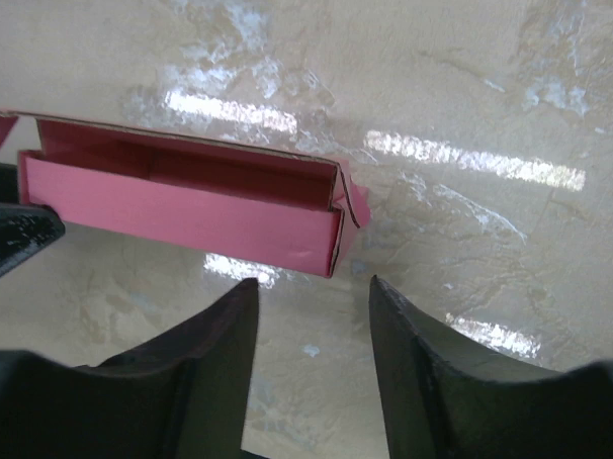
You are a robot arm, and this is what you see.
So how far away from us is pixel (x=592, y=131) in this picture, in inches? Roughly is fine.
7 inches
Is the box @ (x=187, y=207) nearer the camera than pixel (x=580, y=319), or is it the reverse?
the box @ (x=187, y=207)
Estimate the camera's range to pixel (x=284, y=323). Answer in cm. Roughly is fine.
22 centimetres
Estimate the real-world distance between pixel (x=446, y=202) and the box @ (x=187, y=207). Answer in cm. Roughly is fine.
13 centimetres
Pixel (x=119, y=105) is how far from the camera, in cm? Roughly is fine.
23 centimetres
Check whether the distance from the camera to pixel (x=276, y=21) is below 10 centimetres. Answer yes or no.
no
